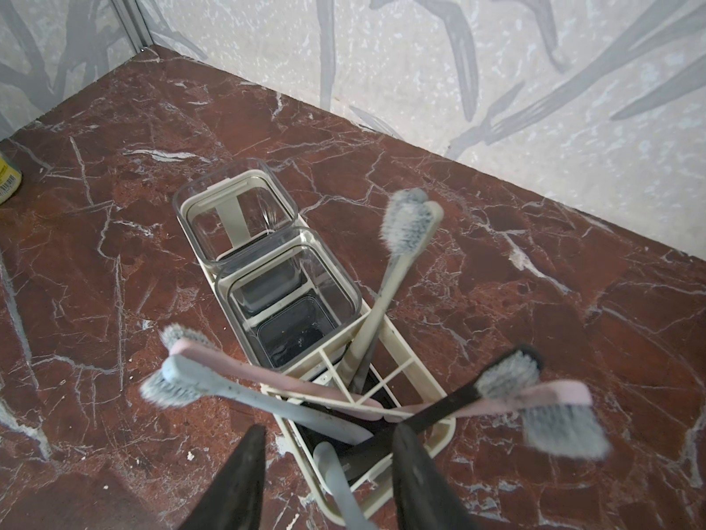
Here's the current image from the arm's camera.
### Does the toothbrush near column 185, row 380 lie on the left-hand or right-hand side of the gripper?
The lateral correction needed for the toothbrush near column 185, row 380 is to the left.

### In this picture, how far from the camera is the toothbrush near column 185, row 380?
The toothbrush near column 185, row 380 appears at a camera distance of 4.3 inches.

